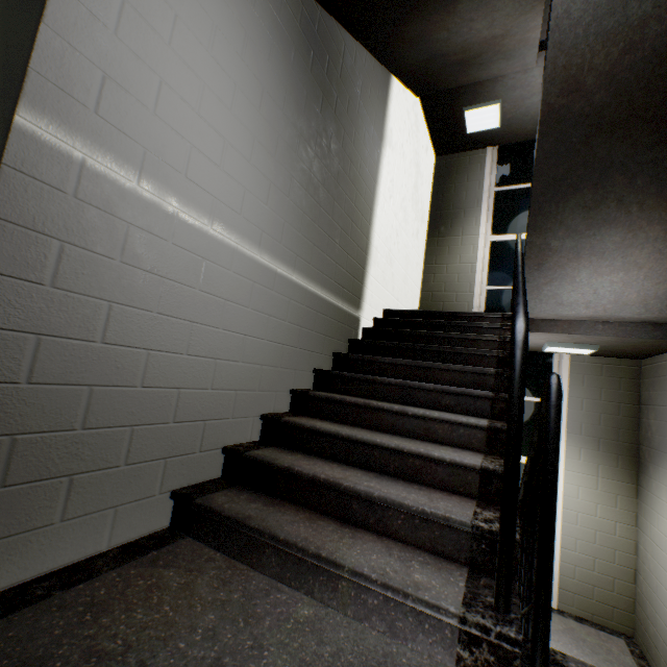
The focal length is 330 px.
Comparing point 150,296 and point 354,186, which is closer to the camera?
point 150,296

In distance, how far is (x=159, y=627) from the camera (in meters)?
1.03

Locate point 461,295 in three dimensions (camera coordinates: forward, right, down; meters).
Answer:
(5.58, 2.14, -0.64)

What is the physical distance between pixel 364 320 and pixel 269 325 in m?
1.66

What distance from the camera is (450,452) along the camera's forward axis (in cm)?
175

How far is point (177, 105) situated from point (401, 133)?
3.68 metres

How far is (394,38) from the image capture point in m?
3.10

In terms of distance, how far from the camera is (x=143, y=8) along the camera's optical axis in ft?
4.49

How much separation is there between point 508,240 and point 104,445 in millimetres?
6056

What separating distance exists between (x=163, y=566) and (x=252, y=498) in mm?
453

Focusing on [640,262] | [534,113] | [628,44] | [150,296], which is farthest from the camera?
[534,113]

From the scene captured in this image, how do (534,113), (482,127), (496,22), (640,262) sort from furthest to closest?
(482,127) > (534,113) > (496,22) > (640,262)

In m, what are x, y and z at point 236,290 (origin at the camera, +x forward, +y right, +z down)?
(1.94, -0.57, -0.25)

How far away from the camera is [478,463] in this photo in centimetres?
160

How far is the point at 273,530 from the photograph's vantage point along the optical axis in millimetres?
1376

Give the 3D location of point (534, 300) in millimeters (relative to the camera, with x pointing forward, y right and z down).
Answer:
(3283, 1975, -323)

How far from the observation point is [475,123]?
17.3ft

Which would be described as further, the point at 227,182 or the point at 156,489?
the point at 227,182

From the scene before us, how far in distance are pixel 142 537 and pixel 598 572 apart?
5471 millimetres

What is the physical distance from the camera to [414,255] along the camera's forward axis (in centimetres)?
540

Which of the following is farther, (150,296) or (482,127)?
(482,127)

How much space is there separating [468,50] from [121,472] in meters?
4.77

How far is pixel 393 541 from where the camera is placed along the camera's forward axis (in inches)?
56.3
